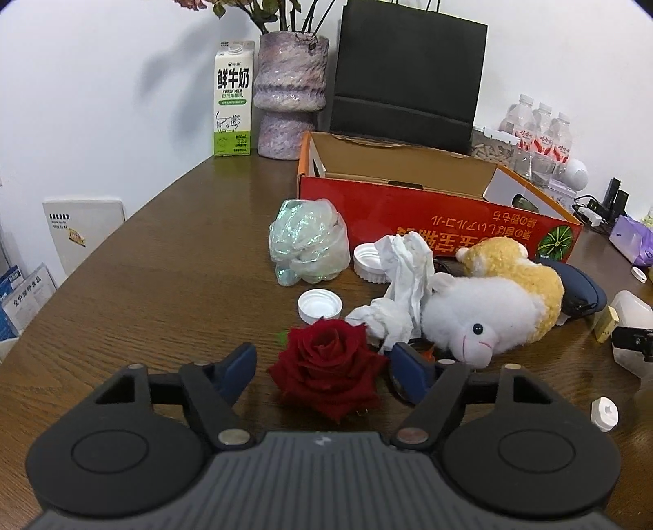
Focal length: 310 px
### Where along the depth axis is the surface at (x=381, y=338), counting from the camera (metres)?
0.177m

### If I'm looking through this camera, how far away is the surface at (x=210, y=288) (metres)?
0.230m

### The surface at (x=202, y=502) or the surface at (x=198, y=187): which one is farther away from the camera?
the surface at (x=198, y=187)

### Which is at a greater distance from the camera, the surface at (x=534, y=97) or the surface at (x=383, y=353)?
the surface at (x=534, y=97)

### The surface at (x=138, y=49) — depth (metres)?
0.483m

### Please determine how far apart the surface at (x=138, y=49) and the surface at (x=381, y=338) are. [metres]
0.818m

